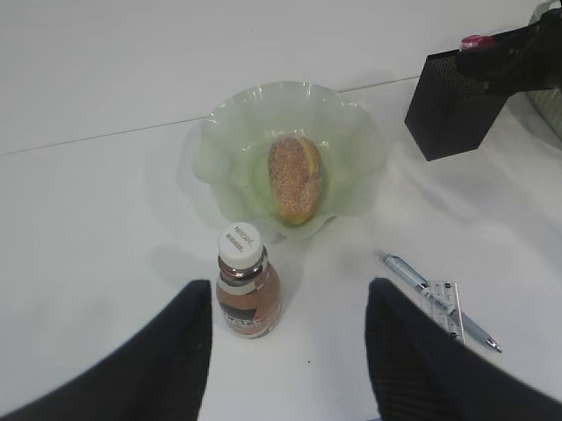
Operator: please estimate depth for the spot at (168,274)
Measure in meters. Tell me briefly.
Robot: The spot at (168,274) appears at a camera distance of 0.469 meters.
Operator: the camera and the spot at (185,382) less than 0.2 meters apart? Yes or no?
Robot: yes
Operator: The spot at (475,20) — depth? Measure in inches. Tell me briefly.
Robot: The spot at (475,20) lies at roughly 27.6 inches from the camera.
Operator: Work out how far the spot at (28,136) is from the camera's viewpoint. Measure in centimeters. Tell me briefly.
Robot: The spot at (28,136) has a depth from the camera of 57.7 centimeters.
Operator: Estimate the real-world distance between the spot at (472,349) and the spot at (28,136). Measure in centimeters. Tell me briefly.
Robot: The real-world distance between the spot at (472,349) and the spot at (28,136) is approximately 58.9 centimeters.
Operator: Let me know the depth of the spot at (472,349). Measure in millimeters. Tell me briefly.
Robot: The depth of the spot at (472,349) is 424 millimeters.
